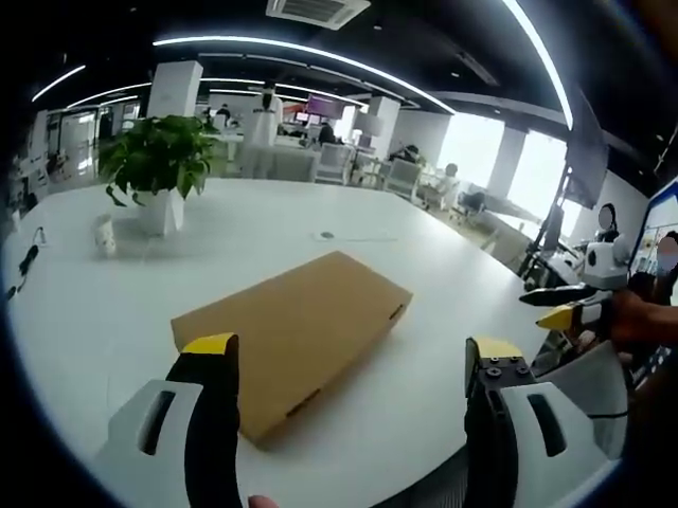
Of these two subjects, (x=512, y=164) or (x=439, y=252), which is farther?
(x=512, y=164)

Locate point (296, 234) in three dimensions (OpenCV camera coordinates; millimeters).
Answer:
(-145, -31, 610)

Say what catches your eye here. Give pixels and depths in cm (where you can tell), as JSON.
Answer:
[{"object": "potted plant", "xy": [158, 163]}, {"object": "white table", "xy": [265, 228], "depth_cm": 60.1}, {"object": "shoe box", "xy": [297, 333], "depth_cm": 22.1}]

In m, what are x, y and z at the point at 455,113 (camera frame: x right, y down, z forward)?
(2.907, -3.606, 4.879)

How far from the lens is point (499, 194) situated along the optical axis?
4.212m

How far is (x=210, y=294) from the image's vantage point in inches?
13.23

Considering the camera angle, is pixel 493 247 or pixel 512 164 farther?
pixel 512 164

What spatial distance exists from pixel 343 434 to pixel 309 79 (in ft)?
23.982

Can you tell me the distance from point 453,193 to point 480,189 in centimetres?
126.2

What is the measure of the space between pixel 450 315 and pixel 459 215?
4673mm

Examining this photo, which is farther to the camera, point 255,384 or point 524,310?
point 524,310

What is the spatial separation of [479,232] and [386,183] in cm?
236.9

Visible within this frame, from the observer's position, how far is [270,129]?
2395mm

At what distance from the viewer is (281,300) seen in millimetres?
259

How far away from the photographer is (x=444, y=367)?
0.314 meters

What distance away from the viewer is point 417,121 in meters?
5.730

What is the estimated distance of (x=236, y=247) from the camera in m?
0.485

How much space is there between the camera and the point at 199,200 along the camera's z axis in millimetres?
655
